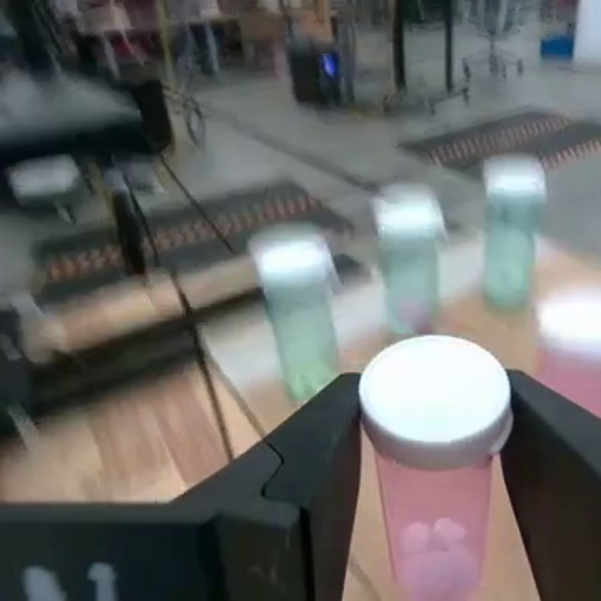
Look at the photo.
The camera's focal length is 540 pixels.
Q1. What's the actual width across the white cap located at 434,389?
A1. 1.0 inches

